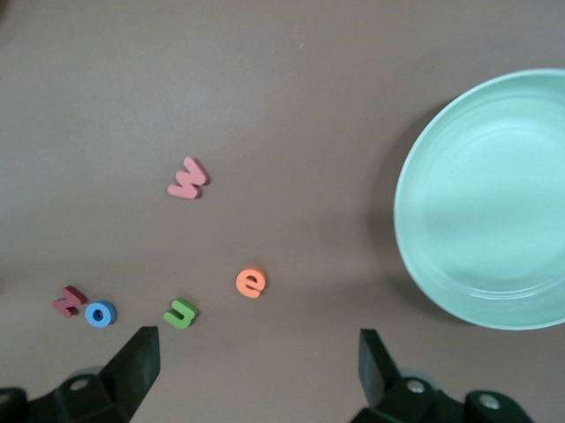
The estimated depth of the green plate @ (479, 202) from the camera is 28 centimetres.
Centering the claw on the green plate means moving it 17 centimetres right and 5 centimetres up.
